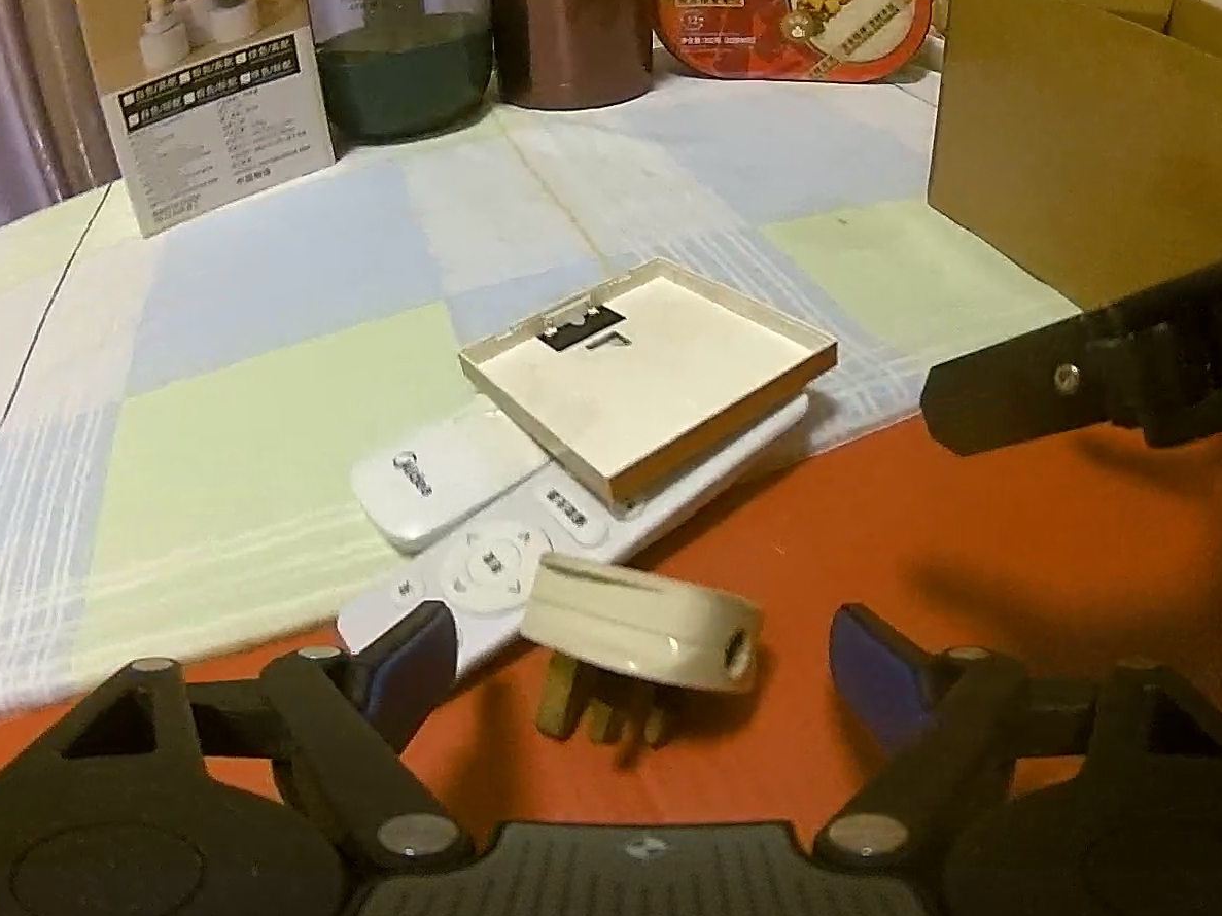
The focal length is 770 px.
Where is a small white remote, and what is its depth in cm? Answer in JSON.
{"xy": [438, 474], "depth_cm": 21.5}
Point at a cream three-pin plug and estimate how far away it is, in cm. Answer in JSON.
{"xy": [638, 622], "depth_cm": 14.6}
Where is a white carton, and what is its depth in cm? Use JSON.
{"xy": [201, 50], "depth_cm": 33.6}
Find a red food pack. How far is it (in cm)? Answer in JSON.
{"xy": [792, 14], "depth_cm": 49.1}
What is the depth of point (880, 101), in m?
0.49
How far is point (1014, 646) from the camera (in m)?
0.18
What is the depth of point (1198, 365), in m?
0.09
